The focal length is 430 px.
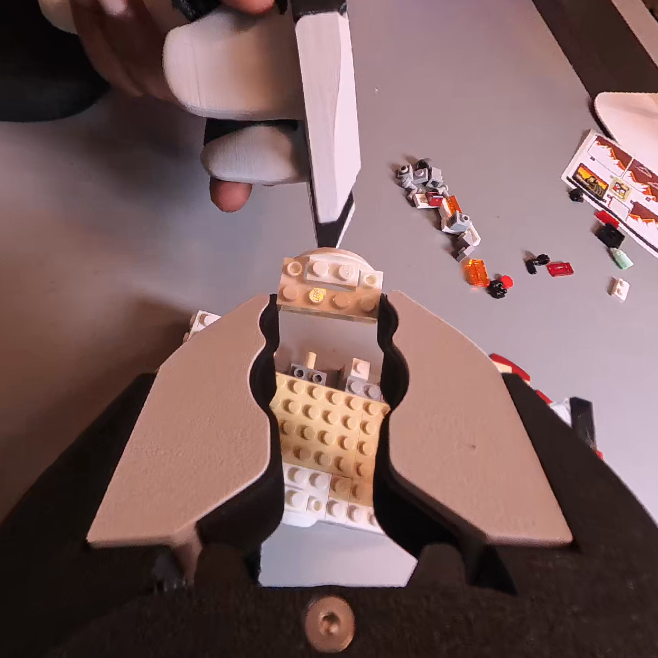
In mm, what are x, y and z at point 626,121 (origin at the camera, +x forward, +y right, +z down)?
(365, 256, -179)

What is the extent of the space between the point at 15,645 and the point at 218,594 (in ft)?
0.08

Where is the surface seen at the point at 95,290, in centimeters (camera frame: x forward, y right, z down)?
(17.9, -9.8, -1.6)

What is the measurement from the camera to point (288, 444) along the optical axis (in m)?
0.16

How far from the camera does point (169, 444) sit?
0.08 meters

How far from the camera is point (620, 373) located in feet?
0.83

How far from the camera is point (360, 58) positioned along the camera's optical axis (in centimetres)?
29.5

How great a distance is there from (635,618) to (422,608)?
1.09 inches

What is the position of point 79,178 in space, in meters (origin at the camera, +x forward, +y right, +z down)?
(0.197, -0.116, -0.069)

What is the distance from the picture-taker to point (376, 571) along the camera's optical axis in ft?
0.56

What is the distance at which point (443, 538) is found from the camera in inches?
2.61

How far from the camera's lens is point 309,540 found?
0.17m

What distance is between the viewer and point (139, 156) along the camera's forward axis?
8.30 inches

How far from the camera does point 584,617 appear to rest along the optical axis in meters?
0.05
